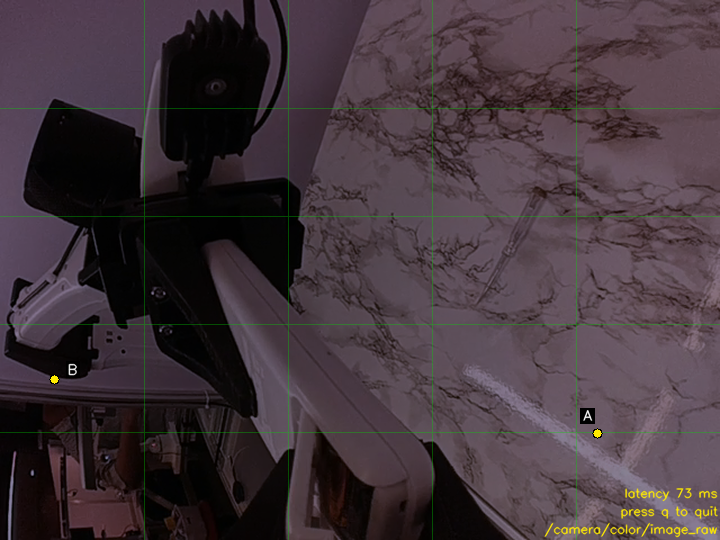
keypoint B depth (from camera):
62 centimeters.
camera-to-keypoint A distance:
26 centimeters.
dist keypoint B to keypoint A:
90 centimeters.
